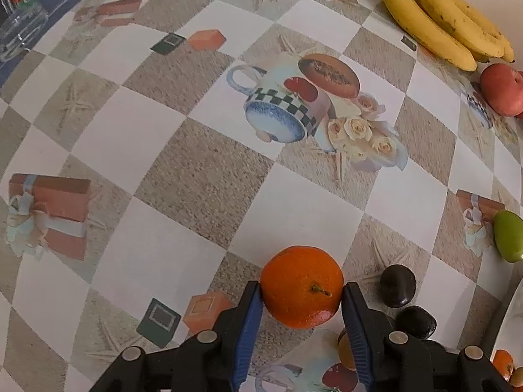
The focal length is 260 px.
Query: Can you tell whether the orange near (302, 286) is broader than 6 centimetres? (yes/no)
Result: no
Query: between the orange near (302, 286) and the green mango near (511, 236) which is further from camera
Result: green mango
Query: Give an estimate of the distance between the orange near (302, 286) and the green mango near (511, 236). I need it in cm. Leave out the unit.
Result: 20.5
